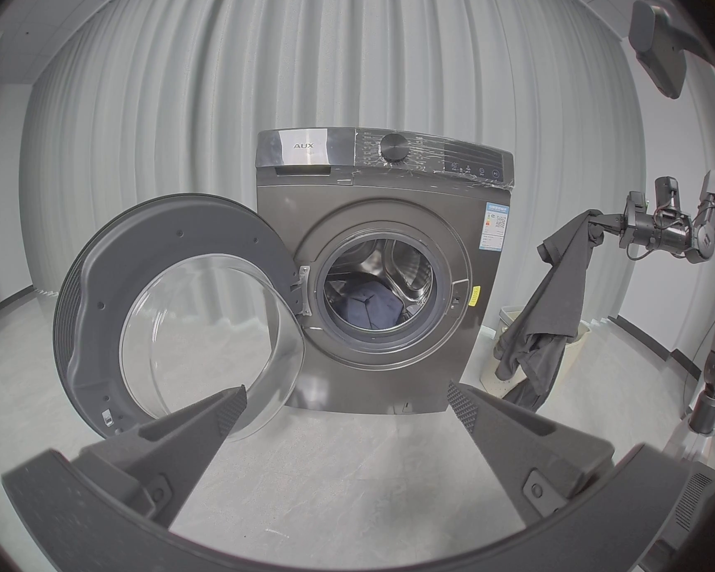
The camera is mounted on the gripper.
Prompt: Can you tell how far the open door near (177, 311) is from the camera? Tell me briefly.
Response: Roughly 0.229 metres from the viewpoint.

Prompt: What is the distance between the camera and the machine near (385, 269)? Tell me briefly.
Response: The camera is 0.791 metres from the machine near (385, 269).

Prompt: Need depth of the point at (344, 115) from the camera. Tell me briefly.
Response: About 0.755 metres.

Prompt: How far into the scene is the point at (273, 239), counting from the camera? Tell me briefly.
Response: Depth: 0.368 metres.

